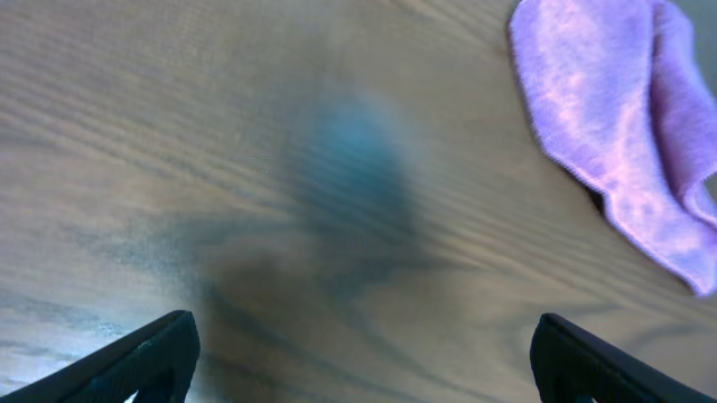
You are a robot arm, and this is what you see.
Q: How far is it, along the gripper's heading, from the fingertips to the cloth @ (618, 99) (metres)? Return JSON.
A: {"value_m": 0.258}
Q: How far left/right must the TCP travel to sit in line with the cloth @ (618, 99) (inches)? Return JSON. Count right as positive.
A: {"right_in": 9.0}
